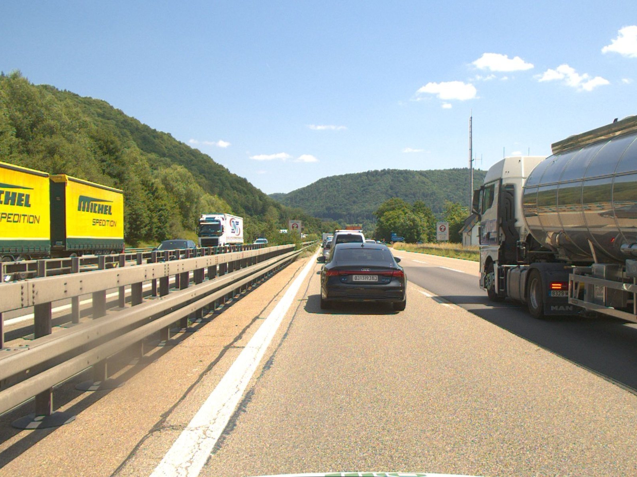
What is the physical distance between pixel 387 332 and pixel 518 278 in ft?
15.9

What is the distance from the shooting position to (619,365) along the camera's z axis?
792 centimetres

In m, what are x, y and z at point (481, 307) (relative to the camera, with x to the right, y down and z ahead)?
(3.70, 1.50, 14.43)

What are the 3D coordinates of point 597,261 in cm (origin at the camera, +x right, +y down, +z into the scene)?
(555, 44, 1257)

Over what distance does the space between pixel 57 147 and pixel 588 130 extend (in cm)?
5886

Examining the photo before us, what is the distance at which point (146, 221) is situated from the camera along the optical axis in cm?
8016

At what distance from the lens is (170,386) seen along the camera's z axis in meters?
6.64

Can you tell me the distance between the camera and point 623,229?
977 centimetres

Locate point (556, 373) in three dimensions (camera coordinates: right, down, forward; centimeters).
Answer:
(276, 150, 737)

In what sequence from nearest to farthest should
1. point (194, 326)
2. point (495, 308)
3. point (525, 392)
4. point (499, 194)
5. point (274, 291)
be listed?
point (525, 392) → point (194, 326) → point (495, 308) → point (499, 194) → point (274, 291)

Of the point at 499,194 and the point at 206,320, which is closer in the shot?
the point at 206,320

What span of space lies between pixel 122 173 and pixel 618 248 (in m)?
70.0

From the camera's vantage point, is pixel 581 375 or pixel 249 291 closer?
pixel 581 375

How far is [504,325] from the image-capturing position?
11644mm

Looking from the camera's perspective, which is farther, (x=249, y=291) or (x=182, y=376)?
(x=249, y=291)

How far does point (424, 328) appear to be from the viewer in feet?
36.8

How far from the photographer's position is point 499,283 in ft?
52.2

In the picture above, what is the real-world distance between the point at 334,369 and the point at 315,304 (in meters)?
7.50

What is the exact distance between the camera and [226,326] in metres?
11.1

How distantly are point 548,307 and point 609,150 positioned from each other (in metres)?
3.46

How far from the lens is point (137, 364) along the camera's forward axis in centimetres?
782

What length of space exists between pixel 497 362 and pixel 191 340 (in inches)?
176

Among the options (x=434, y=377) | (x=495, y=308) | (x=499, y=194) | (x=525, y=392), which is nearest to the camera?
(x=525, y=392)
